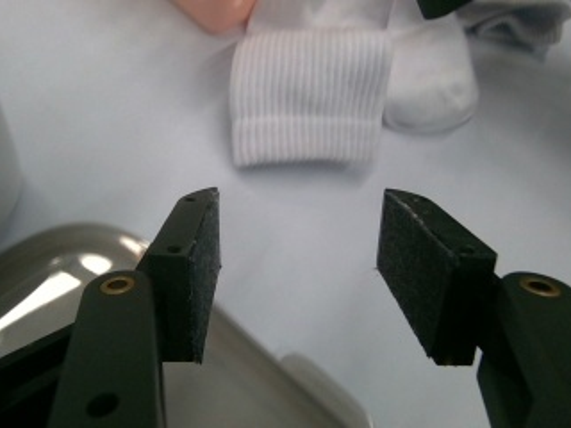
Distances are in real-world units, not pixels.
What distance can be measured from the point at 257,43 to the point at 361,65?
0.162 ft

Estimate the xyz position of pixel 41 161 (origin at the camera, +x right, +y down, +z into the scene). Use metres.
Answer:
(-0.097, -0.021, 0.148)

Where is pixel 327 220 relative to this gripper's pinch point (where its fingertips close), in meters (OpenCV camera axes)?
(0.016, 0.001, 0.069)

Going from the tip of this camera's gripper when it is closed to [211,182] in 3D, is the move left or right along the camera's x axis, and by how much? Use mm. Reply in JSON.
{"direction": "left", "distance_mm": 36}

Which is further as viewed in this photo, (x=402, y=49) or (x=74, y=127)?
(x=402, y=49)

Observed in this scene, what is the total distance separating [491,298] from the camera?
73 mm

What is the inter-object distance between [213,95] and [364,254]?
0.106 m

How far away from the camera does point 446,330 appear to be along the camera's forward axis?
77 mm

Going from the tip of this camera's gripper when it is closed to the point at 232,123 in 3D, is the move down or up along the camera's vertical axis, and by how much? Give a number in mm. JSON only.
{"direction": "up", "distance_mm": 44}

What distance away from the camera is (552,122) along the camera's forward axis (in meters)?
0.278

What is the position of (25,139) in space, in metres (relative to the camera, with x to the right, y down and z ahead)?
(-0.105, -0.030, 0.150)

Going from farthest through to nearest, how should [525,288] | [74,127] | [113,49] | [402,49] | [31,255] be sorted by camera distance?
[402,49] → [113,49] → [74,127] → [31,255] → [525,288]

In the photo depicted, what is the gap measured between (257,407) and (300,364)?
0.073 ft

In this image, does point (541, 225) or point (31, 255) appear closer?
point (31, 255)

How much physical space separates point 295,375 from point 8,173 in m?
0.122

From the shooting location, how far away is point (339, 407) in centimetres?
14.5

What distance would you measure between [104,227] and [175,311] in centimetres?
8.6

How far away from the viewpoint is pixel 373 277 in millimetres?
176

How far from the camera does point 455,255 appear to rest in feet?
0.241

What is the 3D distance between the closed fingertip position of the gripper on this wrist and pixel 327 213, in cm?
7.3

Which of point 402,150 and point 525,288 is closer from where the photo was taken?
point 525,288

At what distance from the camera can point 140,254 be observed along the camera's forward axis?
0.471 feet

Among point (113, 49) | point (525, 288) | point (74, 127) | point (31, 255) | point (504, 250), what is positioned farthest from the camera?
point (504, 250)

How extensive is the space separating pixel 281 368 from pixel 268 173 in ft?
0.280

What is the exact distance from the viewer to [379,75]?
0.180m

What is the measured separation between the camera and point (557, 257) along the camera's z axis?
221 millimetres

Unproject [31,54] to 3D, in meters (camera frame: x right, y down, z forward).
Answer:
(-0.115, -0.072, 0.167)
